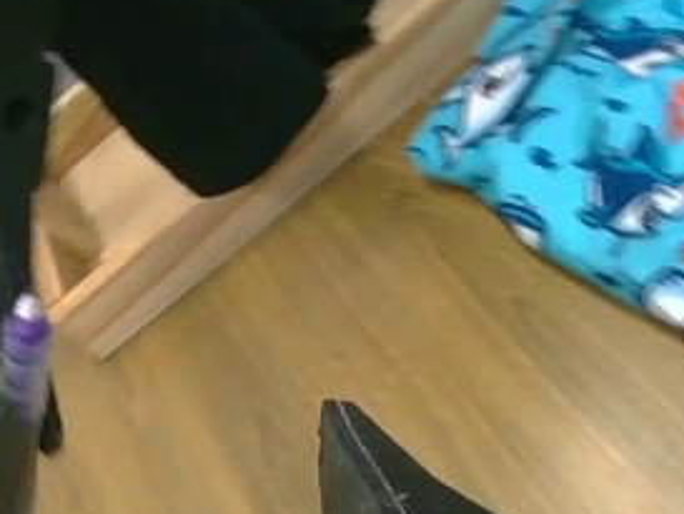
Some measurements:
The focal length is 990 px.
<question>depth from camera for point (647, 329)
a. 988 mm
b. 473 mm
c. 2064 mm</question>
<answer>b. 473 mm</answer>
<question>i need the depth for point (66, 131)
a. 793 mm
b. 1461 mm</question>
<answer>a. 793 mm</answer>
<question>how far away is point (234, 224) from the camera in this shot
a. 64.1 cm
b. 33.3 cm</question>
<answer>a. 64.1 cm</answer>
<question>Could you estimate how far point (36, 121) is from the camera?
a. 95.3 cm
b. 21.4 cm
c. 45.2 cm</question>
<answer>b. 21.4 cm</answer>
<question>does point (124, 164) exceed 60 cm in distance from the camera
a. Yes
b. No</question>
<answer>a. Yes</answer>
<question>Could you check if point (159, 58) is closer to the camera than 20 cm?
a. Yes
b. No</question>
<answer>b. No</answer>
